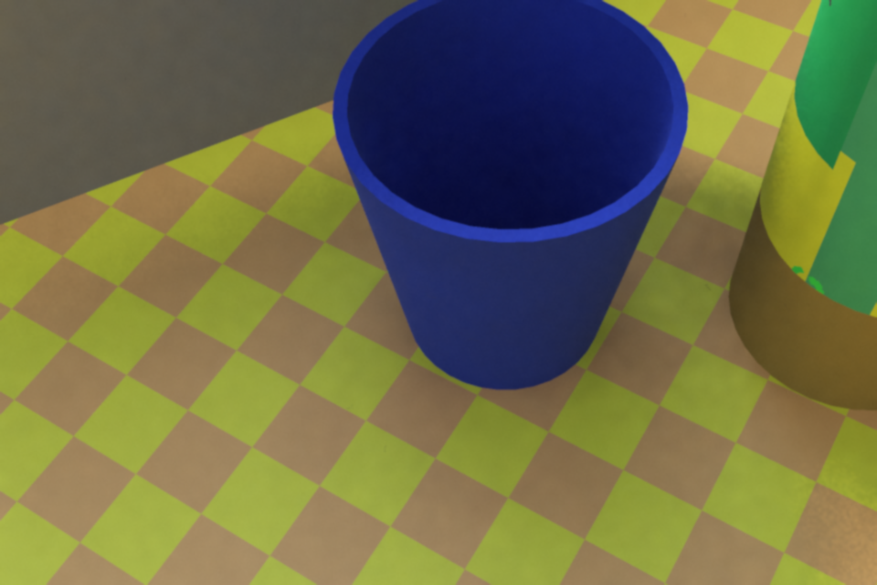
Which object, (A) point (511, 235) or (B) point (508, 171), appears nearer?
(A) point (511, 235)

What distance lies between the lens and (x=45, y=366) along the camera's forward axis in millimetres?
284

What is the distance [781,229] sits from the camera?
0.797 ft

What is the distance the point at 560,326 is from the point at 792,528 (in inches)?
2.83

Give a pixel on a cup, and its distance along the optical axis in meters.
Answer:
[508,159], 0.281 meters

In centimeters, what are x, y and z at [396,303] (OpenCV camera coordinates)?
(-1.1, 0.3, 29.2)

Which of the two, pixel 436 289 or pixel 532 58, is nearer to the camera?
pixel 436 289

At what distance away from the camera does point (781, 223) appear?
24.2 centimetres

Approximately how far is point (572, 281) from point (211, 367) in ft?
0.34

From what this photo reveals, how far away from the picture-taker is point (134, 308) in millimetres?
294

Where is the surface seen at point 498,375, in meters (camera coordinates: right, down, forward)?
(0.015, 0.020, 0.267)

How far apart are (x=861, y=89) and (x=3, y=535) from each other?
0.692 ft

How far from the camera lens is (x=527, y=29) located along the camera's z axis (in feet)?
0.83

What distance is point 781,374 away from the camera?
272mm

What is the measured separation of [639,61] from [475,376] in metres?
0.09

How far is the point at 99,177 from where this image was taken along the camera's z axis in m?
0.32

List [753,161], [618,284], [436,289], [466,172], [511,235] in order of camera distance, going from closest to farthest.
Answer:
[511,235], [436,289], [618,284], [466,172], [753,161]

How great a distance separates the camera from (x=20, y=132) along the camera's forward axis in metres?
0.29
